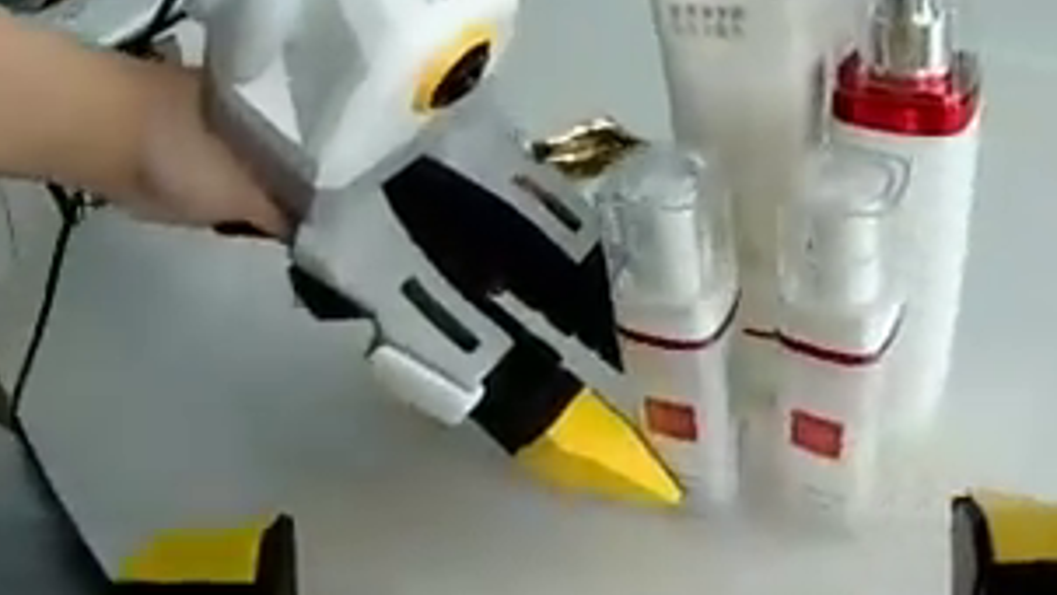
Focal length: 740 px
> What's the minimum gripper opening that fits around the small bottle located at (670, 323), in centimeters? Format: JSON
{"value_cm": 2.9}
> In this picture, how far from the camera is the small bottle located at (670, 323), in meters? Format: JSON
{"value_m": 0.175}
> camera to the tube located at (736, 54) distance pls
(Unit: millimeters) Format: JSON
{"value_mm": 201}
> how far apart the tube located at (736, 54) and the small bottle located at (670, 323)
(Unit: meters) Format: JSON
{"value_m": 0.077}
